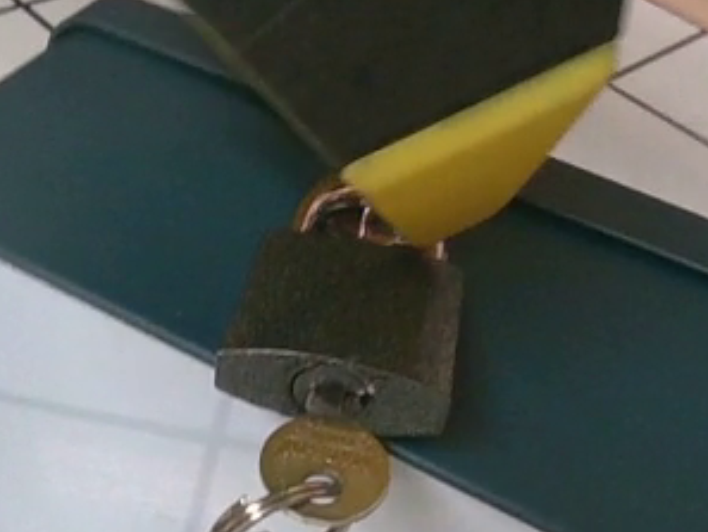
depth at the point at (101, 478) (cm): 18.6
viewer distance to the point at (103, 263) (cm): 15.4
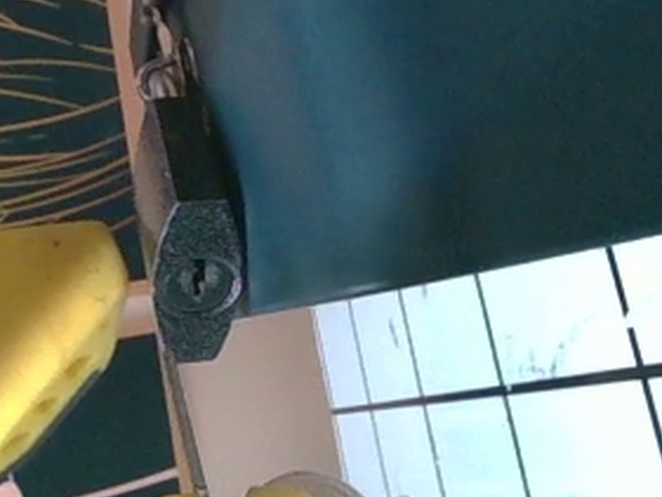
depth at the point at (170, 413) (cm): 70.9
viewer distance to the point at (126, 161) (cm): 73.8
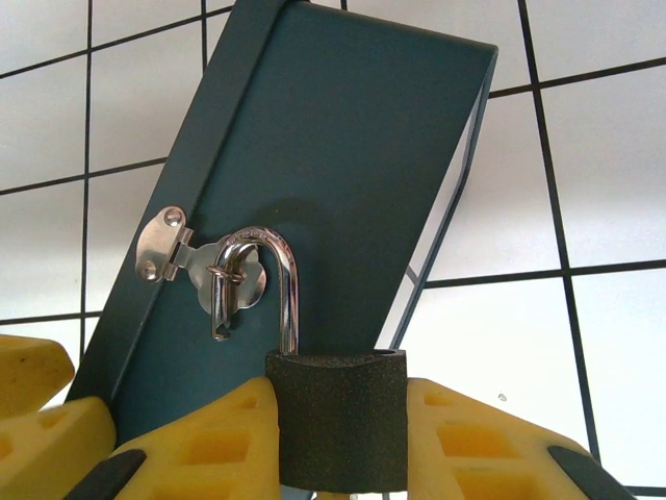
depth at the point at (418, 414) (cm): 7.3
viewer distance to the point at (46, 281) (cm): 29.3
